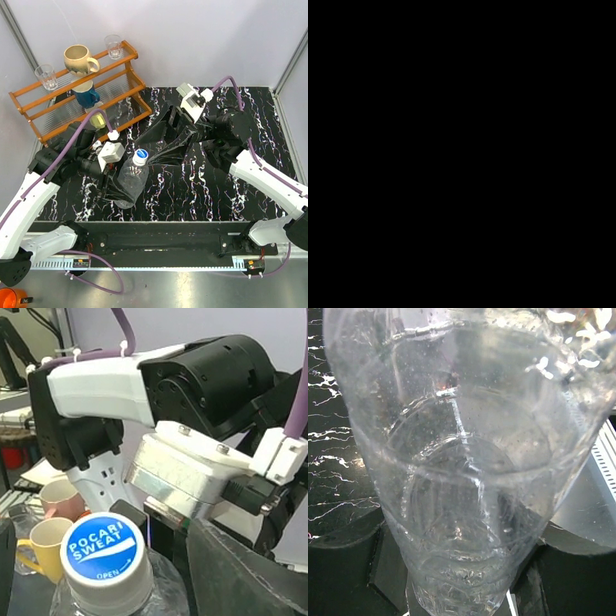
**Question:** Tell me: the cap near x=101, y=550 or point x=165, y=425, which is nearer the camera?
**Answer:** The cap near x=101, y=550, by the look of it.

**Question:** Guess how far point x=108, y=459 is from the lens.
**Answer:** That's 511 mm.

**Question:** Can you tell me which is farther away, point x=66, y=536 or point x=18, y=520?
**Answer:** It's point x=18, y=520.

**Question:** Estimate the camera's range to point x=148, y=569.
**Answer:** Point x=148, y=569 sits about 152 mm away.

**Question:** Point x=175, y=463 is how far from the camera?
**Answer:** Somewhere near 182 mm.

